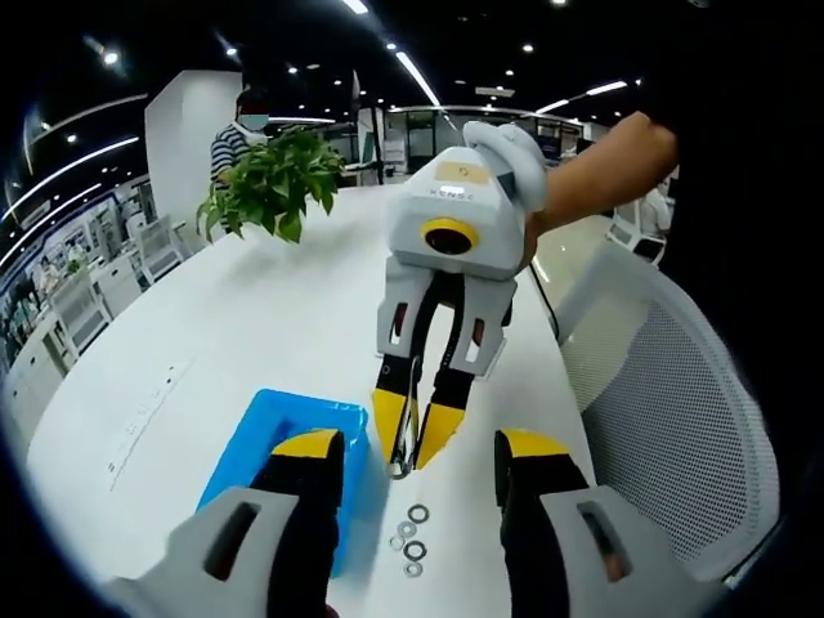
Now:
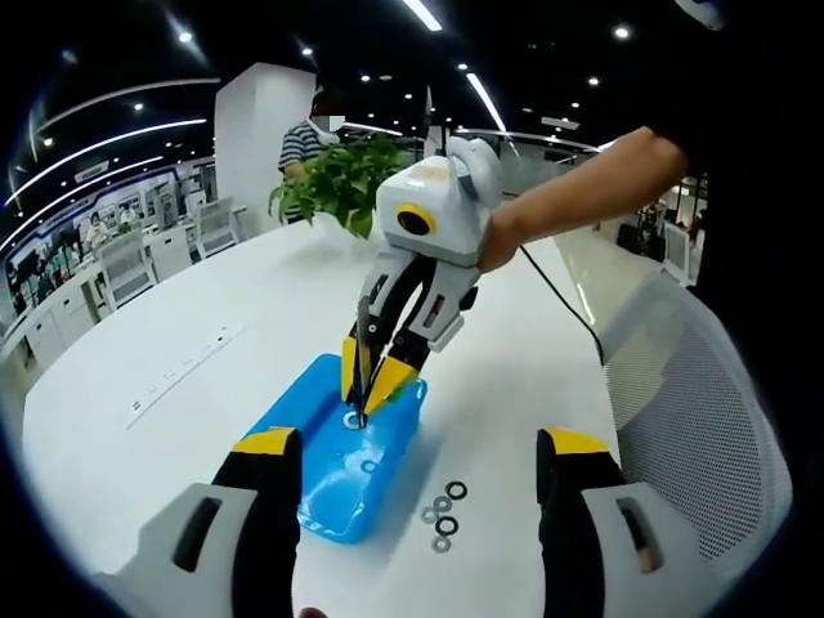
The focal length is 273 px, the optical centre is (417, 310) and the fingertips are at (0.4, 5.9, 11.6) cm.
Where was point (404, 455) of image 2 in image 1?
[361, 487]
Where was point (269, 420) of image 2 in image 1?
[229, 458]
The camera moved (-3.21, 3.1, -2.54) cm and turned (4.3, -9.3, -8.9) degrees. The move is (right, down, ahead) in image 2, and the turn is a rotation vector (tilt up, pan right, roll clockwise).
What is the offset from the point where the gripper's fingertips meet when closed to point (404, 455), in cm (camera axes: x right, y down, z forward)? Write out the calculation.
Match in image 1: (361, 487)
Lens distortion: too large to triangulate
Depth ≈ 23.3 cm
Right of the camera ≈ -1.2 cm
Down from the camera ≈ 13.7 cm
From the fingertips = (right, down, depth) - fingertips = (-1.2, 13.7, 23.3) - (0.4, 5.9, 11.6) = (-1.6, 7.8, 11.7) cm
Would the fingertips close on that exact spot? no
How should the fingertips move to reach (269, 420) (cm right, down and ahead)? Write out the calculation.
Match in image 1: (229, 458)
Lens distortion: too large to triangulate
Depth ≈ 20.4 cm
Right of the camera ≈ -13.3 cm
Down from the camera ≈ 9.8 cm
From the fingertips = (right, down, depth) - fingertips = (-13.3, 9.8, 20.4) - (0.4, 5.9, 11.6) = (-13.7, 3.9, 8.8) cm
Would the fingertips close on that exact spot? no
